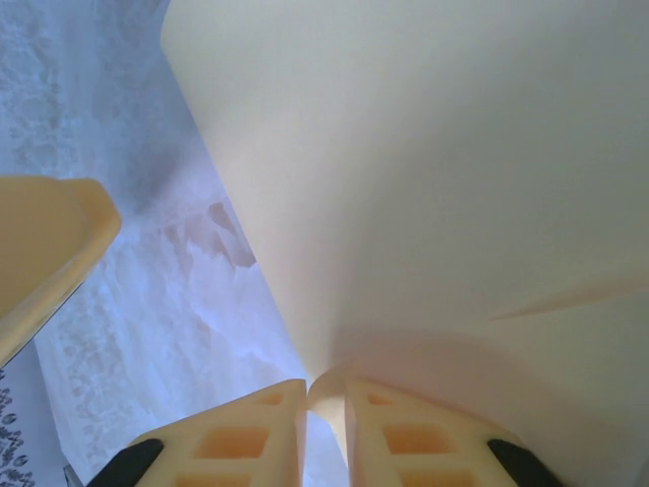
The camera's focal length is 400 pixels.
the point at (325, 418) distance from viewpoint: 9.8 cm
direct distance the point at (187, 179)–the sheet seen at (436, 184): 9.1 cm
depth to the point at (328, 390): 9.4 cm
farther from camera (the point at (158, 158) vs the point at (562, 473)): the point at (158, 158)
